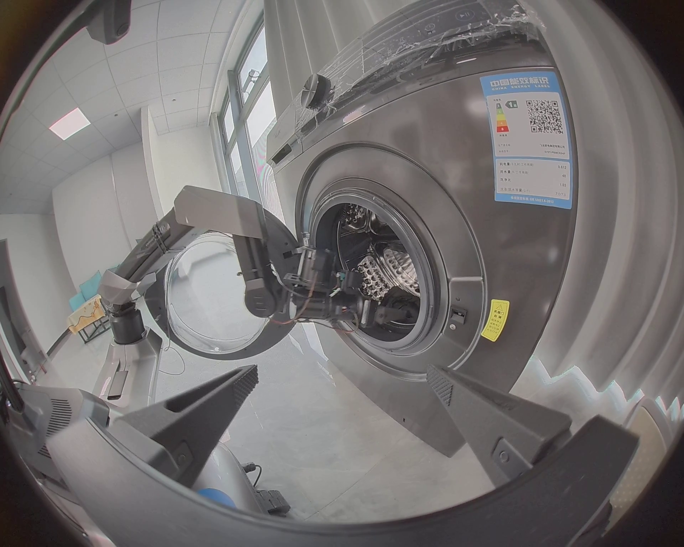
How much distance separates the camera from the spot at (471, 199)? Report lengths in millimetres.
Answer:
about 141 mm
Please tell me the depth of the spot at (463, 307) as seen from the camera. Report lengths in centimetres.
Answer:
about 19.3 cm
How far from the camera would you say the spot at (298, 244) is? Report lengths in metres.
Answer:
about 0.476 m
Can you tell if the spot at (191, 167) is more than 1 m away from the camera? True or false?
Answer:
true
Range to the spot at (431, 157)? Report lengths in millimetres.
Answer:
about 153 mm
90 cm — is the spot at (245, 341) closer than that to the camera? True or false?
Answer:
true
